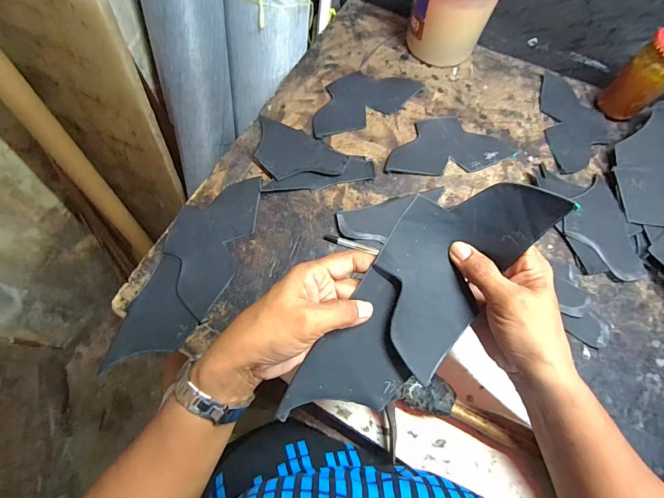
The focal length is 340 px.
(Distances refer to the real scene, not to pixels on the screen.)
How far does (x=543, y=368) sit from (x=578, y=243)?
0.262 metres

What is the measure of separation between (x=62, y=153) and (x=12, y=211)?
266 mm

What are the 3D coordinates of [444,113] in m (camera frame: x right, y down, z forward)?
(0.167, -0.201, 0.504)

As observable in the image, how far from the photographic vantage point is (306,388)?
26.6cm

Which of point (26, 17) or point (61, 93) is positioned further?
point (61, 93)

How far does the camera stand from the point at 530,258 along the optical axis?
0.252 meters

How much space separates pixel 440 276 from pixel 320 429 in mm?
200

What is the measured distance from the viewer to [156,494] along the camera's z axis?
0.777 feet

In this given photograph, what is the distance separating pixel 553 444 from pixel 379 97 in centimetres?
46.0

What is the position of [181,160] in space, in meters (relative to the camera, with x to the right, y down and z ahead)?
(-0.283, -0.166, 0.637)

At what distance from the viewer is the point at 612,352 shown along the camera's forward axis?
38.2 cm

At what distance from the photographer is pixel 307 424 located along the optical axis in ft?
1.123

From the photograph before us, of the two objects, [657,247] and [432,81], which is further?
[432,81]

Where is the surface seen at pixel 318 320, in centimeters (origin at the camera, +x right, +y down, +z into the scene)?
(-0.9, 5.0, 23.5)

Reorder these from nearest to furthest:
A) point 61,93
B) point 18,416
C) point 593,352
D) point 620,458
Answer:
point 620,458 < point 593,352 < point 61,93 < point 18,416

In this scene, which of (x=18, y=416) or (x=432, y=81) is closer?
(x=432, y=81)

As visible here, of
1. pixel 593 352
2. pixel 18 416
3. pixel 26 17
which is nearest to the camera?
pixel 593 352

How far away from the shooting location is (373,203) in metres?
0.444

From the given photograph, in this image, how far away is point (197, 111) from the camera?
1.753ft

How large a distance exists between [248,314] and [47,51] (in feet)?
1.903

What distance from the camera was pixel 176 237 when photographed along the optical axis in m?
0.407

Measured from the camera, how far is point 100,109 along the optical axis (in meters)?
0.584

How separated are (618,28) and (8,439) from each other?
1430mm
